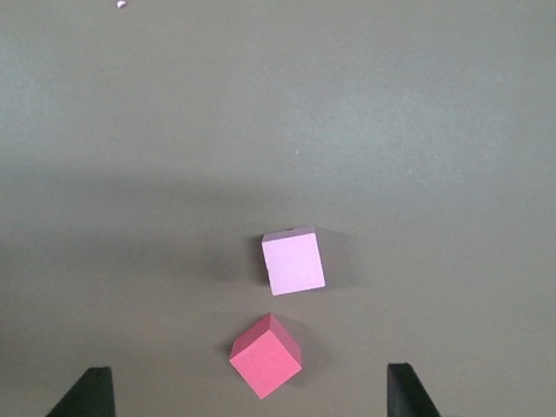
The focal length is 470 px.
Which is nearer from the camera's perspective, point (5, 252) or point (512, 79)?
point (512, 79)

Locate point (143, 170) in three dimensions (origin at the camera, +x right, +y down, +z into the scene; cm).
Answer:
(-16.2, -4.7, 56.2)

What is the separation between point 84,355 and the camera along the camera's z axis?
0.591 metres

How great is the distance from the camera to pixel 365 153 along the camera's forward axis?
54.9 cm

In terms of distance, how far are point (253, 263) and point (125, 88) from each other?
260 millimetres

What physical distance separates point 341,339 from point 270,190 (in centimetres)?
20.4

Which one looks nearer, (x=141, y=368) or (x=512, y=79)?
(x=512, y=79)

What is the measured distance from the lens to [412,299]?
56.7 cm

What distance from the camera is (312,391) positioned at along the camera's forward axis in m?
0.585

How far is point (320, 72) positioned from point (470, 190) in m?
0.226

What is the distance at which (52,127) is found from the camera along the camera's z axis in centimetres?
56.0

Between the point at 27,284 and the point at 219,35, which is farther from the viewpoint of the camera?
the point at 27,284

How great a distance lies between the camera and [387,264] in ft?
1.847

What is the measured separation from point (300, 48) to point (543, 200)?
33.9 centimetres

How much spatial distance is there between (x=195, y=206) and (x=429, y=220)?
0.926 ft

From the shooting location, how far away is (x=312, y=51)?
53.8 centimetres

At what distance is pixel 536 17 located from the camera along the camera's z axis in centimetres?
52.4

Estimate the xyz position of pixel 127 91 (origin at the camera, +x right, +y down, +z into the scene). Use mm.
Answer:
(-179, -139, 552)

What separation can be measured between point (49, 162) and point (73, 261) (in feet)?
0.408

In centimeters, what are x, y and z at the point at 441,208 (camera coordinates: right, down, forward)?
(19.5, 0.0, 55.3)

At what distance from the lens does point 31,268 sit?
58.1 cm
